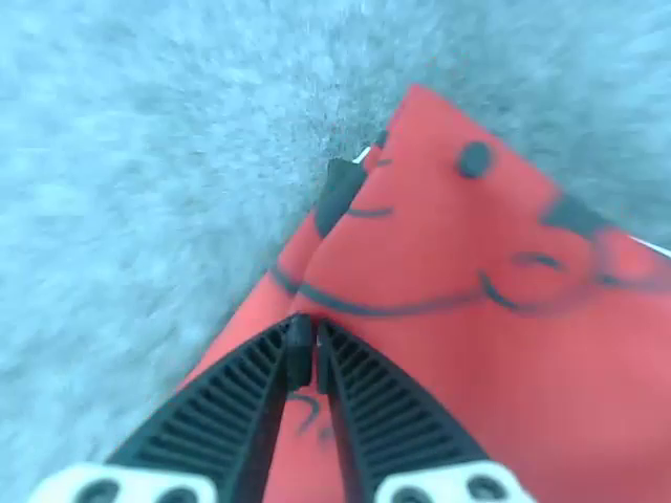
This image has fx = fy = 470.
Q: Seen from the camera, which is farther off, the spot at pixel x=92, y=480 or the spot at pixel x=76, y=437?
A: spot at pixel x=76, y=437
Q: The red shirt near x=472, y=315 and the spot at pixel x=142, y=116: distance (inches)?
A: 5.4
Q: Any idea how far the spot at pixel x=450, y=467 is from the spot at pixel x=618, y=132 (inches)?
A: 6.1
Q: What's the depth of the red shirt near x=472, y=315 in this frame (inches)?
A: 6.4
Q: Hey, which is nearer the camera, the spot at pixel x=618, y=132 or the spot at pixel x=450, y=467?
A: spot at pixel x=450, y=467
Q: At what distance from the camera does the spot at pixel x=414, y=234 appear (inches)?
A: 6.3
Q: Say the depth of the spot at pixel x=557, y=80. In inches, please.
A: 7.0
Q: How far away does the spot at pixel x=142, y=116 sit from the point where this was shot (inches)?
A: 6.8
